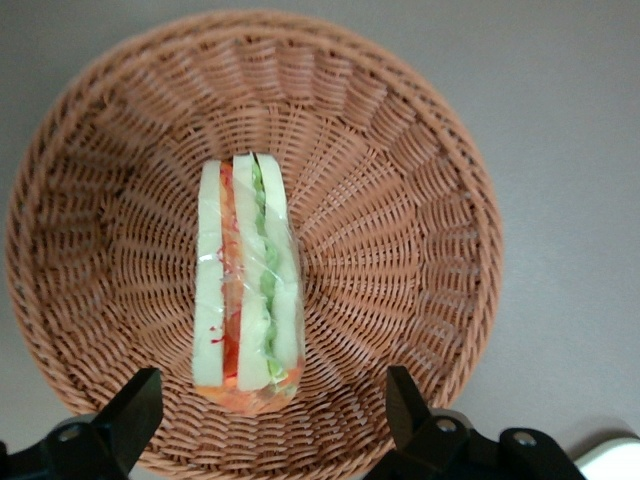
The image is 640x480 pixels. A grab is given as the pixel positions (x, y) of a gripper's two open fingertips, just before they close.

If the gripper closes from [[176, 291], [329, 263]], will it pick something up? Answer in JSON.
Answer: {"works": true}

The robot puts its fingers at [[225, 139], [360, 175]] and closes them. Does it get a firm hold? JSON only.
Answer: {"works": false, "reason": "slips"}

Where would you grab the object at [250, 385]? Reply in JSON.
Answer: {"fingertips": [[187, 284], [322, 273]]}

